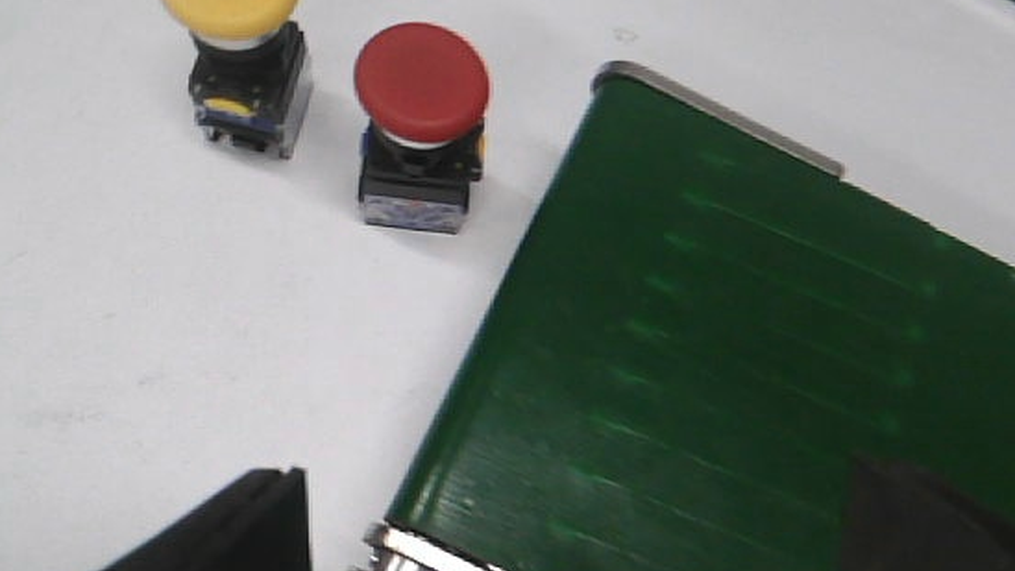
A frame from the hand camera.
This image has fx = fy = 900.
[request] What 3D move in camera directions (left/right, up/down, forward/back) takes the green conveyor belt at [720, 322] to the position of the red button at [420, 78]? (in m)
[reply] Left 0.086 meters, up 0.070 meters, forward 0.002 meters.
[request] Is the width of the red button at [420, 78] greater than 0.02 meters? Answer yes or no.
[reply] Yes.
